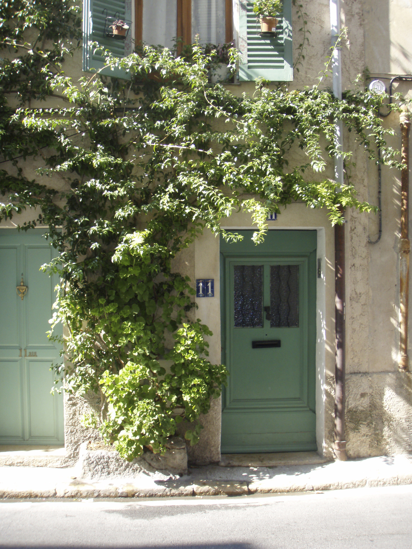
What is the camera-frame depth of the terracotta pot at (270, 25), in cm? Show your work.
Opposite edges: (269, 16), (269, 34)
Physical size across the line of sight ≈ 18.7 cm
Size in the image = 34 − 16 = 18 px
Focal length ≈ 410 px
Depth = focal length × physical size / size in the image = 410 × 18.7 / 18 = 425.9 cm
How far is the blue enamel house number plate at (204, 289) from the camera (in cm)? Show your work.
Opposite edges: (204, 278), (204, 297)
Physical size across the line of sight ≈ 18.9 cm
Size in the image = 297 − 278 = 19 px
Depth = focal length × physical size / size in the image = 410 × 18.9 / 19 = 407.8 cm
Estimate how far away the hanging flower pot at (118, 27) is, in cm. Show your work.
Opposite edges: (105, 24), (129, 29)
Physical size across the line of sight ≈ 25.0 cm
Size in the image = √((129 − 105)² + (29 − 24)²) = 25 px
Depth = focal length × physical size / size in the image = 410 × 25.0 / 25 = 410.0 cm
